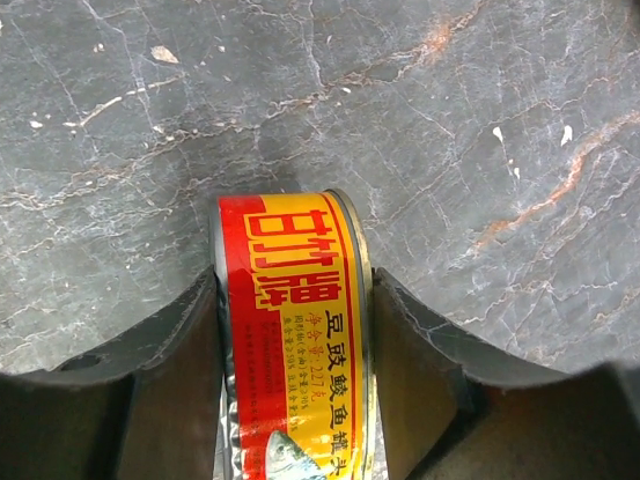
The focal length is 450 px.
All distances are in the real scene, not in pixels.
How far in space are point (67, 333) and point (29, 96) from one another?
0.087 m

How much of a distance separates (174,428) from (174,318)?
2.4 centimetres

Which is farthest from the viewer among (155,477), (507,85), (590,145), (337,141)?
(590,145)

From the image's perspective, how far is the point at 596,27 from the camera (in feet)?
0.785

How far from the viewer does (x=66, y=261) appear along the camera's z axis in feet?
0.538

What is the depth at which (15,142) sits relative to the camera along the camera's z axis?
15.1cm

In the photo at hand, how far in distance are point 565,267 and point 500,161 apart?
8.2cm

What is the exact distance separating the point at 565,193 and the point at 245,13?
0.638 feet

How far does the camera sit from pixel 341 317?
0.132 metres

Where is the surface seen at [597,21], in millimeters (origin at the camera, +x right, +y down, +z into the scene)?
(147, -116, 239)

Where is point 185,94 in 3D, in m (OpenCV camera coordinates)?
(-0.051, -0.055, 0.169)

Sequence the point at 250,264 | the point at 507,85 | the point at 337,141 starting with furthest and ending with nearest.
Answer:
the point at 507,85 → the point at 337,141 → the point at 250,264

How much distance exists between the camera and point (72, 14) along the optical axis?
15.0 cm

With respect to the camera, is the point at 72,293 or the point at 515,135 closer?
the point at 72,293

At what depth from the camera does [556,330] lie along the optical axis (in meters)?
0.272

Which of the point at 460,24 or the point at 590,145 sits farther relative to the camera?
the point at 590,145

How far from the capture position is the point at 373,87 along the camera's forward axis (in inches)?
7.78

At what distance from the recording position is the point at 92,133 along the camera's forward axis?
0.522 ft

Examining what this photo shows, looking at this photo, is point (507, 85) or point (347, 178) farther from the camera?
point (507, 85)

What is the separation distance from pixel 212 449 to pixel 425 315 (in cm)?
6.7

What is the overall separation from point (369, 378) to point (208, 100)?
0.117 metres

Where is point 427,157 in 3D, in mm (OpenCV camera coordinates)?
(51, -39, 215)

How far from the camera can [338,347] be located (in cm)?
13.2
